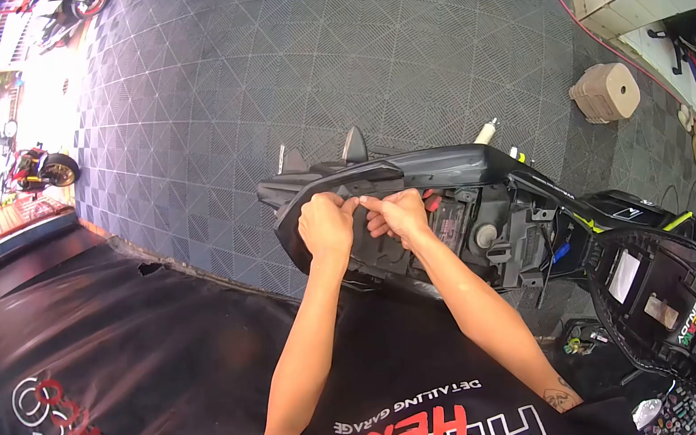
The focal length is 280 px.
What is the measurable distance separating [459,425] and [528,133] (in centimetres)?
137.1

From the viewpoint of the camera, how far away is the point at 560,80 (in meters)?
0.97

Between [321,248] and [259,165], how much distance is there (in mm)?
1183

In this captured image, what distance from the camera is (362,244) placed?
0.51 meters

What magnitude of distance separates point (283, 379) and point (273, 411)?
0.04 m

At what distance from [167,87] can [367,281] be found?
1.83 m

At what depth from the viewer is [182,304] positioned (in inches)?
52.03

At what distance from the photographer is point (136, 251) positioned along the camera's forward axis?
174.9 centimetres

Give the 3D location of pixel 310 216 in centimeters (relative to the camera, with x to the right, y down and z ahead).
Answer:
(-5.6, -0.1, 40.6)

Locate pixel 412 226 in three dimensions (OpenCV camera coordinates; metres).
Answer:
(0.095, 0.013, 0.397)

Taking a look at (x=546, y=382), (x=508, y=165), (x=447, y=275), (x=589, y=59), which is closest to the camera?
(x=546, y=382)

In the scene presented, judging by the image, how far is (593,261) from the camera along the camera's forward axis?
0.52 m

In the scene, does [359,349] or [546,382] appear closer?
[546,382]

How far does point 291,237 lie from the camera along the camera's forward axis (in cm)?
44.6

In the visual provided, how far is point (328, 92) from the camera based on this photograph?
1.27 meters

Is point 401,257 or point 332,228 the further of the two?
point 401,257

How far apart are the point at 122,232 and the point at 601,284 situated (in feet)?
9.60

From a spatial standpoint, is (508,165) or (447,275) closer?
(447,275)

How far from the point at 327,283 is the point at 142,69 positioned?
2192 millimetres

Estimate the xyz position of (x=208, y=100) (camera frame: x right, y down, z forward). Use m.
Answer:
(-0.840, -0.693, 1.380)

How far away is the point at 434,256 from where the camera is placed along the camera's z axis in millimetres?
376

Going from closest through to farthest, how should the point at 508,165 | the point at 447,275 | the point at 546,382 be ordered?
the point at 546,382
the point at 447,275
the point at 508,165

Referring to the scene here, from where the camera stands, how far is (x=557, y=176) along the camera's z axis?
1118 millimetres
